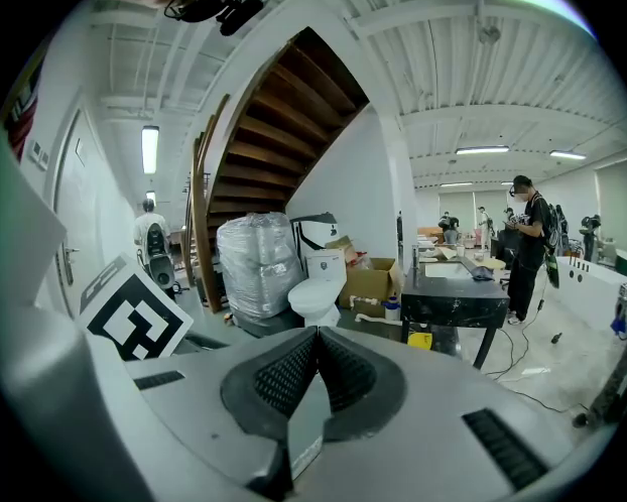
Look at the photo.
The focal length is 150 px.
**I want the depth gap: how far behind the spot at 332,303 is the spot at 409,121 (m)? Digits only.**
0.59

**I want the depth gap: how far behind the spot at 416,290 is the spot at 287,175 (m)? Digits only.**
1.57

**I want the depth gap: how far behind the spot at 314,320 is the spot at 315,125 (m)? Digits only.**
0.50

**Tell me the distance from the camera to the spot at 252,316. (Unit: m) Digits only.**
1.31

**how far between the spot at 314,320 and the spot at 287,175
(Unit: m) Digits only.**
2.11

